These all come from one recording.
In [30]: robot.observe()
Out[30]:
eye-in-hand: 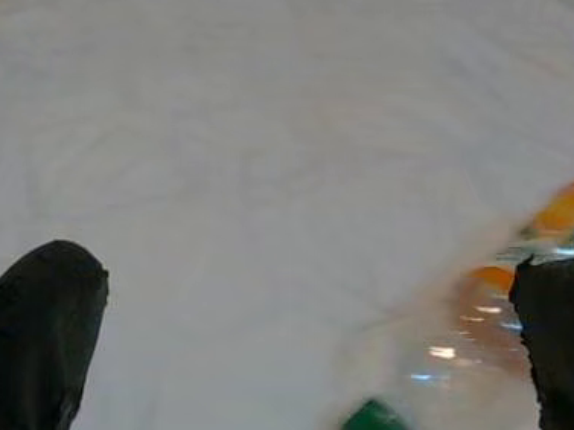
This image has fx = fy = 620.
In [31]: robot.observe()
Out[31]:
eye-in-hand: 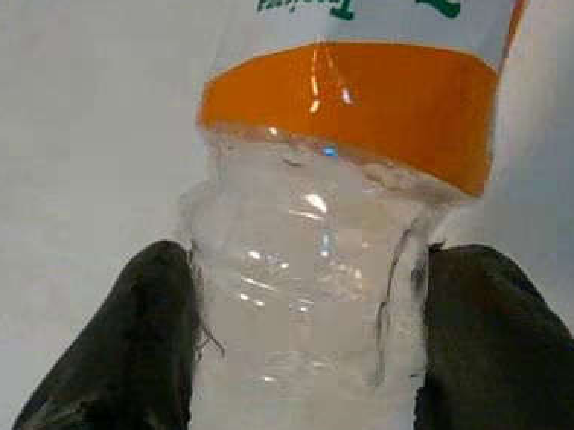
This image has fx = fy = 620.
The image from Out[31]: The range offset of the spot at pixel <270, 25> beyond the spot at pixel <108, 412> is 1 inch.
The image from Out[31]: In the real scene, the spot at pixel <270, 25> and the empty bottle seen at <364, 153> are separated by 1 inch, point to point.
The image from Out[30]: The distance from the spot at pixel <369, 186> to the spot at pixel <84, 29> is 13 inches.
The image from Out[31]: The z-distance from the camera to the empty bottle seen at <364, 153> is 3 inches.
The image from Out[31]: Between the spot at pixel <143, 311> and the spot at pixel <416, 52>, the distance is 2 inches.
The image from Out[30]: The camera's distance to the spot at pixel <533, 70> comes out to 19 inches.
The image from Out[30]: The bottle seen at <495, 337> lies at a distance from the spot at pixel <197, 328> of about 6 inches.
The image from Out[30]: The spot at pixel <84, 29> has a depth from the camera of 23 inches.
